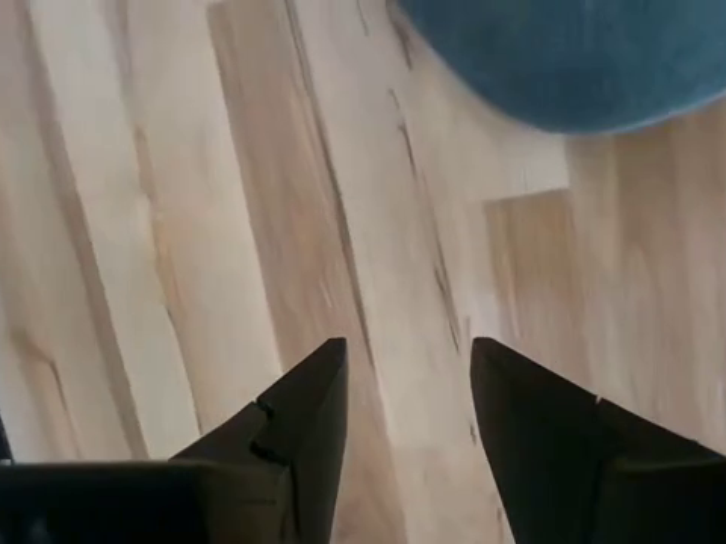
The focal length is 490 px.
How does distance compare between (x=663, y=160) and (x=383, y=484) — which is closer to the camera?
(x=663, y=160)

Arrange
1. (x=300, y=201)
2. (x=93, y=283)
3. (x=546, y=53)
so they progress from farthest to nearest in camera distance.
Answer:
(x=93, y=283), (x=300, y=201), (x=546, y=53)

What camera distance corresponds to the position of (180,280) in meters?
0.232

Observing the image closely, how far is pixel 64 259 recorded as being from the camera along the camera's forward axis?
0.248 metres

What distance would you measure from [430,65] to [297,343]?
128mm

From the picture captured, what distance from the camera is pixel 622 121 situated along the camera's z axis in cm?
16.6

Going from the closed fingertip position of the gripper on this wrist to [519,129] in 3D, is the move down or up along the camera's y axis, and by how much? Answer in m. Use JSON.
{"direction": "up", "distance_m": 0.072}

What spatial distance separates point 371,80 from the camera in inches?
7.56

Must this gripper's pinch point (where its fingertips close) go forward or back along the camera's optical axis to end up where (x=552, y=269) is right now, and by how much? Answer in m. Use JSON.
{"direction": "forward", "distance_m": 0.077}

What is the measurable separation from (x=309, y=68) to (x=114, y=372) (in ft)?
0.590

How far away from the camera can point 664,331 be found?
179 mm

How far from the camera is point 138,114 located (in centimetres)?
22.2

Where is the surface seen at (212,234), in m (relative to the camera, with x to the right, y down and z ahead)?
(-0.068, -0.017, 0.223)

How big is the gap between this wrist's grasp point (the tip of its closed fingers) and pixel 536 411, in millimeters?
39

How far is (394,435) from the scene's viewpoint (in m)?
0.217

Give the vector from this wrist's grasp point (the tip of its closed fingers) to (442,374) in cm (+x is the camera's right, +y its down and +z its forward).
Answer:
(2.2, 2.4, 9.7)

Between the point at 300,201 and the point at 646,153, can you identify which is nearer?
the point at 646,153

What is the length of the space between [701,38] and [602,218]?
6.3 cm

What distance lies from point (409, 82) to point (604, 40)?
68 millimetres

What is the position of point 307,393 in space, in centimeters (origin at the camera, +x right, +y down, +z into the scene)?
(-0.9, 1.9, 7.7)

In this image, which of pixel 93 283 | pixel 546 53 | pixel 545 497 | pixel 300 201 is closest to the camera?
pixel 545 497

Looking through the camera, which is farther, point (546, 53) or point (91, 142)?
point (91, 142)

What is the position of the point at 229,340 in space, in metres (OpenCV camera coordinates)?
(-0.063, 0.032, 0.231)

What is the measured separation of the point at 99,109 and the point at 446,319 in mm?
185

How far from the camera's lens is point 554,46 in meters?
0.168

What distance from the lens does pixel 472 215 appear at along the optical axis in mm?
191

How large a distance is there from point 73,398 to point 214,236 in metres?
0.129
